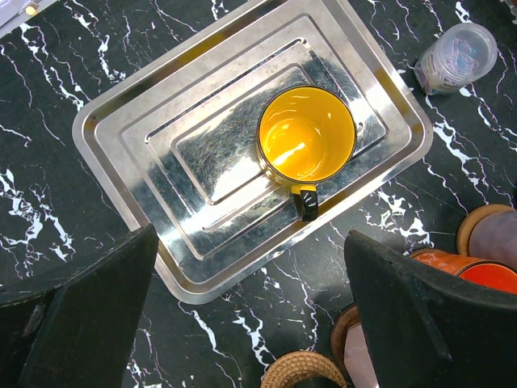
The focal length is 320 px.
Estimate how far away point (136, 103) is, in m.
0.362
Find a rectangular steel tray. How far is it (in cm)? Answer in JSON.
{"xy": [166, 139], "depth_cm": 36.2}
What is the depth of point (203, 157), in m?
0.362
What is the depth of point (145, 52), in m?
0.367
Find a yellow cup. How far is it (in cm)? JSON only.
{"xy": [305, 129], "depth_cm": 35.5}
